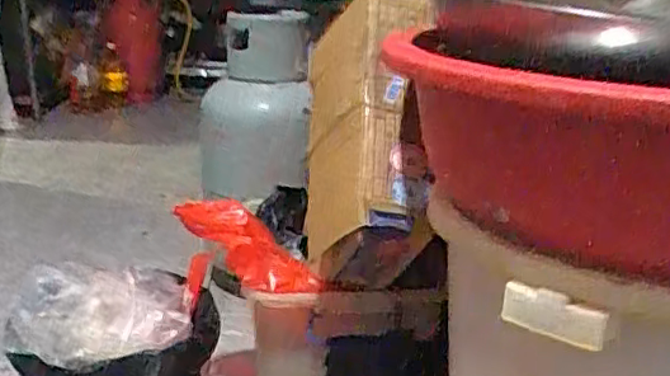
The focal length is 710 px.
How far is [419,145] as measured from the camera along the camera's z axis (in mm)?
978

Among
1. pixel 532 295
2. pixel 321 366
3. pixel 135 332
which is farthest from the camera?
pixel 321 366

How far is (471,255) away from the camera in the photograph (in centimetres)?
103.5

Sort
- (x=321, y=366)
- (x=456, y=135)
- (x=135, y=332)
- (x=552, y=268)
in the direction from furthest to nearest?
(x=321, y=366) → (x=135, y=332) → (x=456, y=135) → (x=552, y=268)

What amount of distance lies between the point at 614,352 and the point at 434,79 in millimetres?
447

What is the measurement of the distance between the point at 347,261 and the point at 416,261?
145 mm

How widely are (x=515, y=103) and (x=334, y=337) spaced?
2.320 feet

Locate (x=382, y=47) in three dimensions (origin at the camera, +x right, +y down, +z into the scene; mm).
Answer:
(73, -216, 1097)

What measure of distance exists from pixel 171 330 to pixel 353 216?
0.411 meters

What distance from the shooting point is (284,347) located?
55.99 inches

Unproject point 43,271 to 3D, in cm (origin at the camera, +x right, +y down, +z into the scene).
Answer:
(-44.3, 12.6, 107.2)

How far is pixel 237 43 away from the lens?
83.26 inches

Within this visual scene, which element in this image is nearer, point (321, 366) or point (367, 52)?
point (367, 52)

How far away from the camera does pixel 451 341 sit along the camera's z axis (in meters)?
1.162

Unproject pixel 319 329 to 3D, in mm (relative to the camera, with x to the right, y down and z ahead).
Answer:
(-30, 270, 1348)

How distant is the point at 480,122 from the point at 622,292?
25.4 cm

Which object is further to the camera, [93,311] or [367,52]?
[367,52]

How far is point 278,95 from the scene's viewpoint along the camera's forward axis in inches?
67.24

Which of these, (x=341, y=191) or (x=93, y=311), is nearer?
(x=93, y=311)

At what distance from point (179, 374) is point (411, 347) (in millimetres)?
414

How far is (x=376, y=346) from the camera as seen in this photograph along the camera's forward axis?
49.41 inches

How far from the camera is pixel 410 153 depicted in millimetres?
1020

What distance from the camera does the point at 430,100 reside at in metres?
0.898
